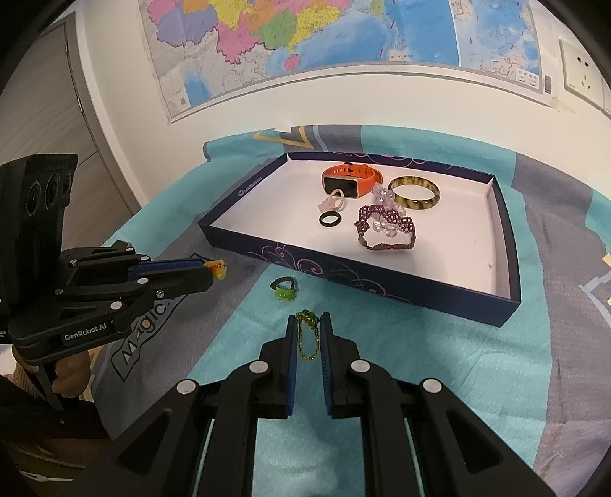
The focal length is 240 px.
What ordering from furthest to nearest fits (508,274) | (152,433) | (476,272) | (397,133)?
(397,133)
(476,272)
(508,274)
(152,433)

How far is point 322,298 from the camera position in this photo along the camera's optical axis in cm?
17.5

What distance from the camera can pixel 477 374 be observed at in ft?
0.348

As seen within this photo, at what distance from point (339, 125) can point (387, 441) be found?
1.359 feet

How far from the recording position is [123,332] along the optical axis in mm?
94

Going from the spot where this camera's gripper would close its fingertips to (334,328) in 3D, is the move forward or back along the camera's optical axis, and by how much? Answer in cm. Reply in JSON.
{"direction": "forward", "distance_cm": 2.6}

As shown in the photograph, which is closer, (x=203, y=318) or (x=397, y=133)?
(x=203, y=318)

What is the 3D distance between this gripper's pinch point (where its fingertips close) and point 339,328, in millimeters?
34

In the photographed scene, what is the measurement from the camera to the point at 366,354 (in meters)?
0.138

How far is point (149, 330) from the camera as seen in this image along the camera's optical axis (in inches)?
7.16

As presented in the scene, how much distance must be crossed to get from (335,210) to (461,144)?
0.748 feet

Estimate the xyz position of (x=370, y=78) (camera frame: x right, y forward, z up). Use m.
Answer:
(0.098, 0.268, 0.285)

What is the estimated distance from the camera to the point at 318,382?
5.18 inches

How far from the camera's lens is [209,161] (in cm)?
55.0

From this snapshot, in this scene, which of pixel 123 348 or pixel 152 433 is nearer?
pixel 152 433

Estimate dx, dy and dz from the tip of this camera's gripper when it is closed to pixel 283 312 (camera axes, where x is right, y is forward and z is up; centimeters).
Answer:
(-1.9, 4.4, 0.0)

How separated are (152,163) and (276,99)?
78.7 centimetres

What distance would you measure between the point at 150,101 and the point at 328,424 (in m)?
0.957

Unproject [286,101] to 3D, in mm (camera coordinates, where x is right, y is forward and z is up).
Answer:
(-39, 367, 310)

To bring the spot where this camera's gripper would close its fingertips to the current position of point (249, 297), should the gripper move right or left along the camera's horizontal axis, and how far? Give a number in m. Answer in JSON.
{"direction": "left", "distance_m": 0.049}

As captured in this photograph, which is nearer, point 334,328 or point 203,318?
point 334,328

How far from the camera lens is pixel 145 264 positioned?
13.4 centimetres

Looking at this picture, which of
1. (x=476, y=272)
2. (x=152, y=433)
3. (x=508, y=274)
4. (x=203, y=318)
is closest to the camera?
(x=152, y=433)

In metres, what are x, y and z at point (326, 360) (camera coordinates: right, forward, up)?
(0.007, 0.085, -0.038)

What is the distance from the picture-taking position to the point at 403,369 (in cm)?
12.5

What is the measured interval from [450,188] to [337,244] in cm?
16.6

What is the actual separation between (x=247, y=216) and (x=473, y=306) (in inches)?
9.79
